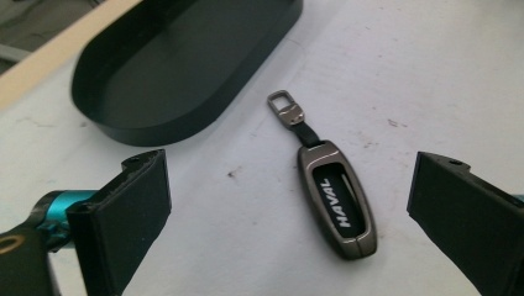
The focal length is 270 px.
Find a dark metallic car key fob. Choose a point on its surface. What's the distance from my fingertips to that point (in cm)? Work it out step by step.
Where the fingertips would meet: pixel (284, 165), depth: about 11.4 cm
Dark metallic car key fob: pixel (338, 200), depth: about 18.5 cm
Ahead = object depth - fingertip depth = 18.5 - 11.4 = 7.1 cm
Right of the fingertips: about 4.3 cm
Down from the fingertips: about 2.9 cm
Straight-line distance = sqrt(ahead^2 + right^2 + down^2) = sqrt(7.1^2 + 4.3^2 + 2.9^2) = 8.8 cm
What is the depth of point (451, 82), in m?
0.251
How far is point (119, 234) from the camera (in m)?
0.065
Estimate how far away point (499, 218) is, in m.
0.064
